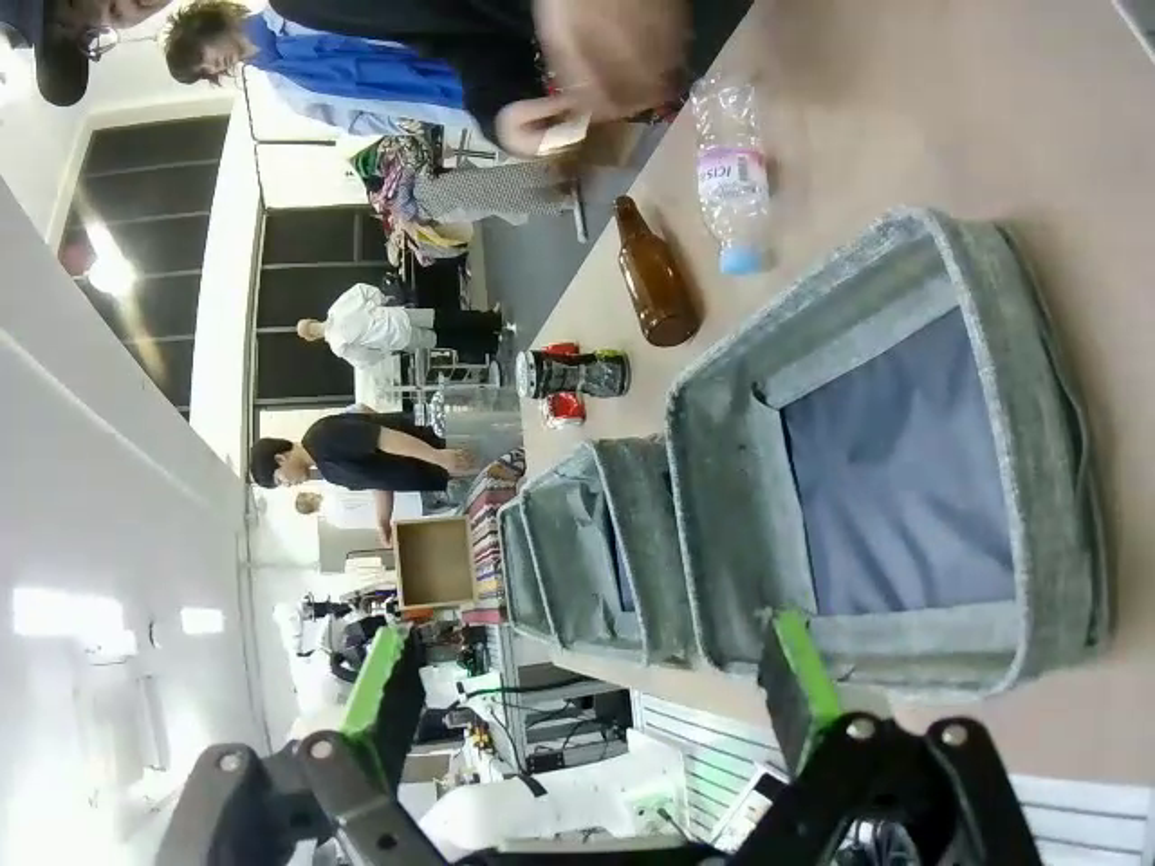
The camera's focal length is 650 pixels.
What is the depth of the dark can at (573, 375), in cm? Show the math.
Real span ≈ 13.7 cm
Edges: (515, 375), (630, 375)
Span in the image = 630 − 515 = 115 px
Depth = focal length × real span / span in the image = 650 × 13.7 / 115 = 77.4 cm
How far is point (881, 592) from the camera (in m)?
0.387
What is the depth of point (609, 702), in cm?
260.2
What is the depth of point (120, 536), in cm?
271.8
